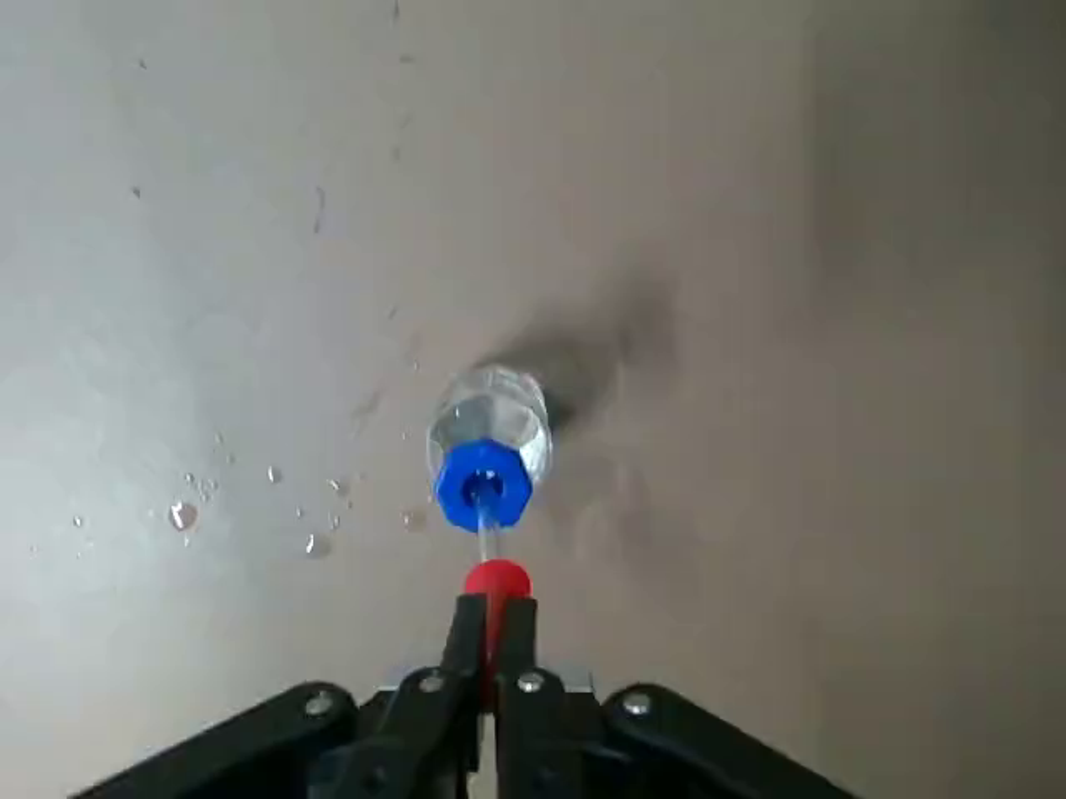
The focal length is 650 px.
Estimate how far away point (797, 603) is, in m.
0.380
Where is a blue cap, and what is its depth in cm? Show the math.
Pixel: (483, 473)
Endpoints: (436, 496), (527, 474)
Size in the image = sqrt((527 - 436)^2 + (496 - 474)^2) = 94 px
Actual size ≈ 3.4 cm
Distance = focal length * actual size / size in the image = 650 * 3.4 / 94 = 23.5 cm
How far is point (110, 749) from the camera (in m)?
0.385
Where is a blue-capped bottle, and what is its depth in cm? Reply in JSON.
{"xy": [490, 436], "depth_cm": 24.9}
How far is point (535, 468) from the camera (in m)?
0.267
